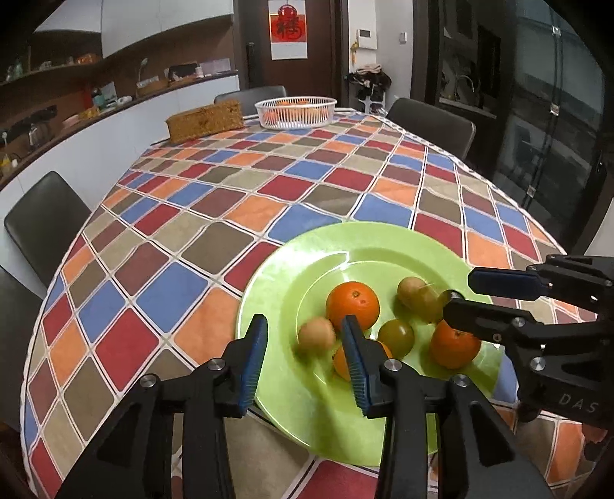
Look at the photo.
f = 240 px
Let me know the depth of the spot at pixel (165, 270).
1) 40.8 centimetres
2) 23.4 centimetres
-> 2
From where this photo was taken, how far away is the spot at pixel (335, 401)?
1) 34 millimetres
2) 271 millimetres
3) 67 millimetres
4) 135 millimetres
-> 4
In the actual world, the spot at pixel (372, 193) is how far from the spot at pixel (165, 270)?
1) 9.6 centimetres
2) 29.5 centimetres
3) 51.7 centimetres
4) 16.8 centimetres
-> 2
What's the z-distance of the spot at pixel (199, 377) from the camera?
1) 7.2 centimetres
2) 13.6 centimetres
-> 1
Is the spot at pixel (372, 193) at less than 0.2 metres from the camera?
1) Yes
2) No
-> 2
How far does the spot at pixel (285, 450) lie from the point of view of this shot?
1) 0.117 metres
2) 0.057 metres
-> 1
